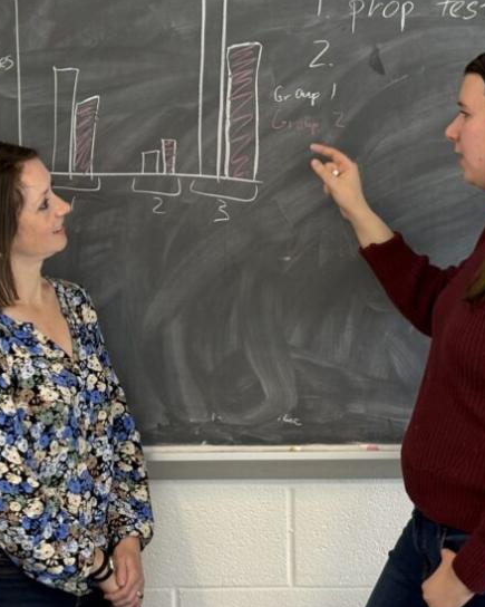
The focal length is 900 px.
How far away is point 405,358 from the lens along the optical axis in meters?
1.90

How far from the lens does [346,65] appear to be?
71.6 inches

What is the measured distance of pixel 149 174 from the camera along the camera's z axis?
188cm

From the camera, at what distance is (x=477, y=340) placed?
1.39m

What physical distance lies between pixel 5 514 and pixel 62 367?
28 centimetres

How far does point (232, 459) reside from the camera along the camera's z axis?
1925mm

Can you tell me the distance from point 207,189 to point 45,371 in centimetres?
52

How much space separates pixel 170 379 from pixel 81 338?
10.2 inches

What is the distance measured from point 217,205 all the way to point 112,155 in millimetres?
244

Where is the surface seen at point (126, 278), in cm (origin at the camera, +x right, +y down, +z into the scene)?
(-25, -5, 191)

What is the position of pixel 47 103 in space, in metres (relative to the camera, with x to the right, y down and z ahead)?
(-0.41, -0.42, 1.87)

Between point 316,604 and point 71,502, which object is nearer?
point 71,502

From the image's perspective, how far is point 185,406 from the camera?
6.36ft

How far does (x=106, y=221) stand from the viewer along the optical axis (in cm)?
190

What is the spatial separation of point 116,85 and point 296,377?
715mm

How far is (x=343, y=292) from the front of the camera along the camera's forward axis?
6.19ft

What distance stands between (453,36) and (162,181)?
66 centimetres

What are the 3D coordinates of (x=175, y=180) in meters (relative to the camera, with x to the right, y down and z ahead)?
(-0.14, -0.26, 1.87)

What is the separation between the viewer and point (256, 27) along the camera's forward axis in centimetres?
182
